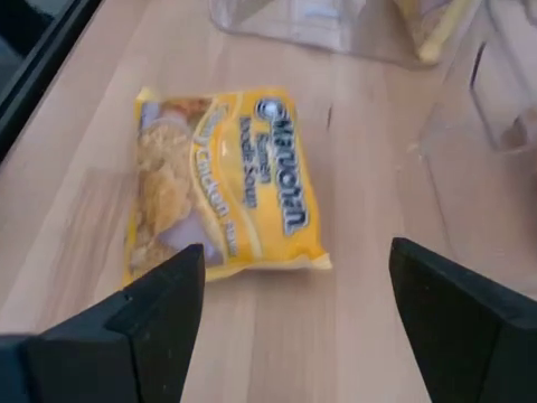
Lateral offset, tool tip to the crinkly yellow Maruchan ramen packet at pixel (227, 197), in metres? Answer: Left by 0.027 metres
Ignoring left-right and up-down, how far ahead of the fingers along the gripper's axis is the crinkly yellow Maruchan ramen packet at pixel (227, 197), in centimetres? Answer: Around 9.3 centimetres
